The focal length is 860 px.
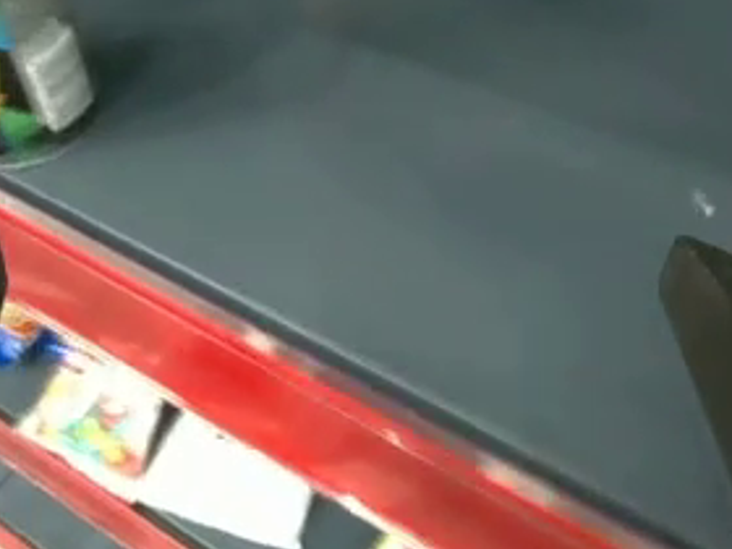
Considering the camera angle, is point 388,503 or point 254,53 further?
point 254,53

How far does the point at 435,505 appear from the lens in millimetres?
258

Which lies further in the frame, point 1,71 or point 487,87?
point 487,87

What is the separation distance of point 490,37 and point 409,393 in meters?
0.171

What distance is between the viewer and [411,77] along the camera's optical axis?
1.138ft

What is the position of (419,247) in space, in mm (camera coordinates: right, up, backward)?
(16, 9, -292)

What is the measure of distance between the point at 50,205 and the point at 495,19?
0.198m

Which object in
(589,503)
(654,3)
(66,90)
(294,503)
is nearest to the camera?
(589,503)

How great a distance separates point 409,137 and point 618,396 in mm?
123

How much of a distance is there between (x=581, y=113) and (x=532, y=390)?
0.123 metres

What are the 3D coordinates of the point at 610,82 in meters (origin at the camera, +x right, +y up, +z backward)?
(0.092, 0.073, -0.344)

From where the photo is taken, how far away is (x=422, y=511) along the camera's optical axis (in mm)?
261

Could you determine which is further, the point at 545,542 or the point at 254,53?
the point at 254,53

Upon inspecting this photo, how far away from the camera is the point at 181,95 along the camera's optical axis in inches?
13.49

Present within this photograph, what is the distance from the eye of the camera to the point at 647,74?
13.68 inches

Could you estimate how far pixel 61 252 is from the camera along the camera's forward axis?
0.983 ft

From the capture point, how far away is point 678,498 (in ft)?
0.783

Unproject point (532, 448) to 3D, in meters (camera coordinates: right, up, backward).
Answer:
(0.045, -0.049, -0.247)

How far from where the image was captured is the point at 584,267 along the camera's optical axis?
0.287 meters

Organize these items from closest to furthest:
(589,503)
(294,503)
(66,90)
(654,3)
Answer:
(589,503)
(66,90)
(654,3)
(294,503)

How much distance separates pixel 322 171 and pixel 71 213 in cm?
9.3

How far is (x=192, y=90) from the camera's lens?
34.5 cm

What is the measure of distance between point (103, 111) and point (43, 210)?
0.053m
